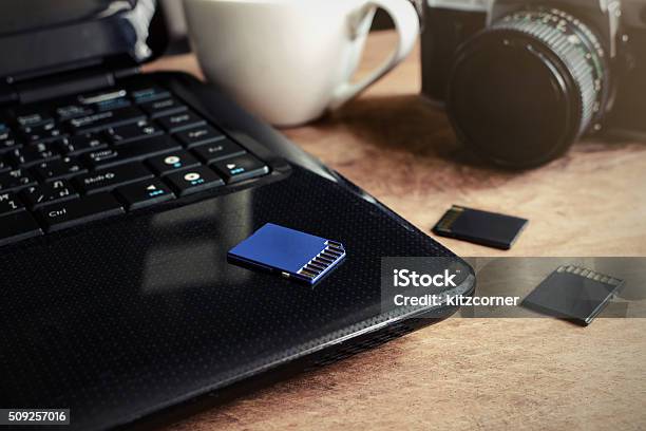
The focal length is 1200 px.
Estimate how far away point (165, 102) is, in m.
0.521
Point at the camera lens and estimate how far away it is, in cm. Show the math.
Location: (527, 87)
Opposite edges: (463, 142), (592, 32)
Span in pixels = sqrt((592 - 463)**2 + (142 - 32)**2) = 170 px
Physical span ~ 7.1 cm
Distance from the camera = focal length * physical span / span in pixels = 1200 * 7.1 / 170 = 50.1 cm
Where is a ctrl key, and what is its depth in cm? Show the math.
Location: (79, 211)
Opposite edges: (40, 219), (120, 204)
Span in pixels = sqrt((120 - 40)**2 + (219 - 204)**2) = 81 px
Physical span ~ 3.0 cm
Distance from the camera = focal length * physical span / span in pixels = 1200 * 3.0 / 81 = 44.4 cm
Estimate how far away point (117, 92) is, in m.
0.535
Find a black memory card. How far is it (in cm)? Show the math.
Location: (573, 294)
Opposite edges: (521, 302), (622, 286)
Span in pixels = sqrt((622 - 521)**2 + (302 - 286)**2) = 102 px
Physical span ~ 3.5 cm
Distance from the camera = focal length * physical span / span in pixels = 1200 * 3.5 / 102 = 41.2 cm
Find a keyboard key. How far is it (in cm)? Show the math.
Location: (132, 152)
Opposite edges: (88, 162), (177, 143)
Span in pixels = sqrt((177 - 88)**2 + (162 - 143)**2) = 91 px
Physical span ~ 3.6 cm
Distance from the camera = focal length * physical span / span in pixels = 1200 * 3.6 / 91 = 47.5 cm
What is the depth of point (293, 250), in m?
0.407
